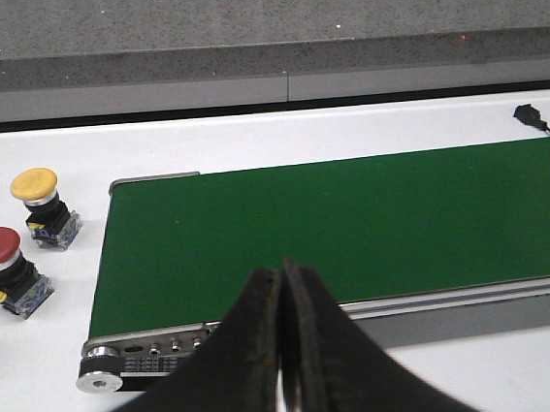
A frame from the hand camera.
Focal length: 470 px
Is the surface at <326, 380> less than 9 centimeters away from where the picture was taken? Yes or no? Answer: yes
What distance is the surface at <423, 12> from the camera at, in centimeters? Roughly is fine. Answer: Roughly 59 centimeters from the viewpoint.
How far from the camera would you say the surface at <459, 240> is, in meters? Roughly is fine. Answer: I'd say 0.37 meters.
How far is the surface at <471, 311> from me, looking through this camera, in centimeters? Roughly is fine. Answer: Its depth is about 36 centimeters.
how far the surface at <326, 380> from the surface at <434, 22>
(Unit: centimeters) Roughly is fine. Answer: 58 centimeters
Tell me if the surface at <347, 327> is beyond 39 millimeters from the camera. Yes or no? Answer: yes
